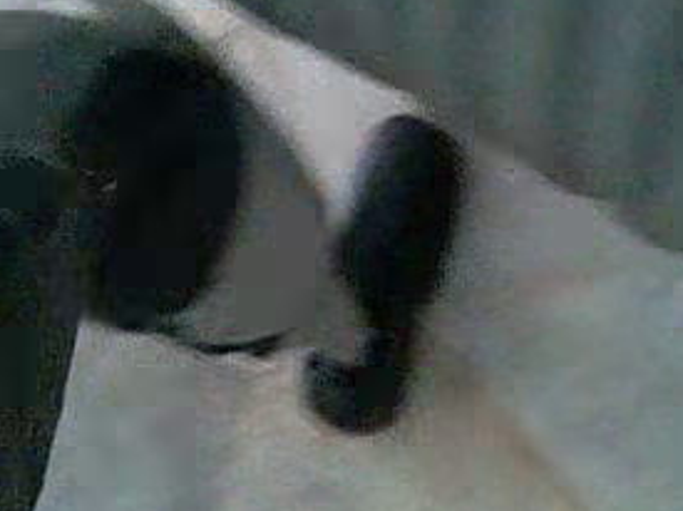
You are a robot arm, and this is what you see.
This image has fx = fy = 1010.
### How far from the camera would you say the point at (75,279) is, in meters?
approximately 0.094 m

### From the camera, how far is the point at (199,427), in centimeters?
approximately 66.3 cm

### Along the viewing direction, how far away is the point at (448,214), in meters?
approximately 0.601 m

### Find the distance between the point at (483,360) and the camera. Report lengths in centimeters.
approximately 60.1 cm

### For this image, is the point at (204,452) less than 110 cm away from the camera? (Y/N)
Y

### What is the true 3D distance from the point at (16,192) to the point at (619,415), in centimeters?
approximately 53.2 cm

